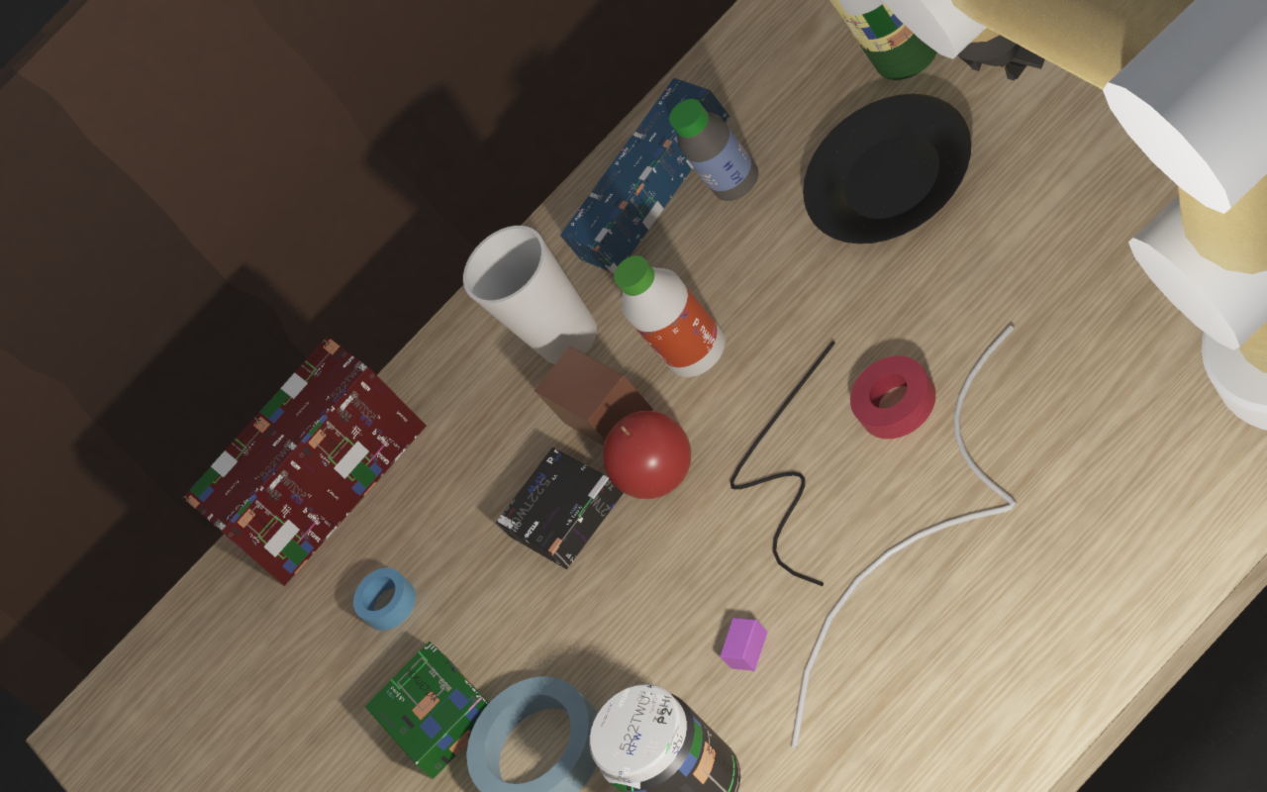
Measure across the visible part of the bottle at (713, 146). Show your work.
True size ≈ 4.2 cm
Edges: (692, 164), (732, 133)
Size in the image = sqrt((732 - 692)^2 + (164 - 133)^2) = 51 px
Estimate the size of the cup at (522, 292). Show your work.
True size ≈ 11.6 cm
Edges: (486, 237), (562, 354)
Size in the image = sqrt((562 - 486)^2 + (354 - 237)^2) = 140 px
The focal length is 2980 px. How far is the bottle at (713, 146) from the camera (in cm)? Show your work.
Depth = focal length * true size / size in the image = 2980 * 4.2 / 51 = 245.4 cm
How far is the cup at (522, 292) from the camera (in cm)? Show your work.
Depth = focal length * true size / size in the image = 2980 * 11.6 / 140 = 246.9 cm
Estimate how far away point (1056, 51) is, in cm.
192.1
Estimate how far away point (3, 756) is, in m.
3.552
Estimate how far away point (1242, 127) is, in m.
1.739
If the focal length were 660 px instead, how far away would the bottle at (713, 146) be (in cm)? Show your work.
Depth = focal length * true size / size in the image = 660 * 4.2 / 51 = 54.4 cm
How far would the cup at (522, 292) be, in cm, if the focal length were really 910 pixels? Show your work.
Depth = focal length * true size / size in the image = 910 * 11.6 / 140 = 75.4 cm
